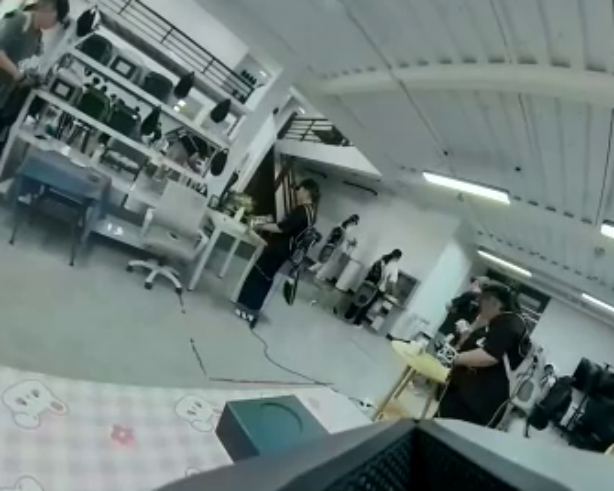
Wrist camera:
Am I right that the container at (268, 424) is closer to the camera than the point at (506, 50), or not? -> Yes
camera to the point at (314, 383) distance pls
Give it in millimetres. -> 2180 millimetres
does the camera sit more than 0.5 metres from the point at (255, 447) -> No
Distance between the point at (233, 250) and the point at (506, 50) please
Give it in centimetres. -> 340.1 centimetres
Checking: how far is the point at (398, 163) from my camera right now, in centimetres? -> 441.9 centimetres
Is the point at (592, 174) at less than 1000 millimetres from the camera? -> No
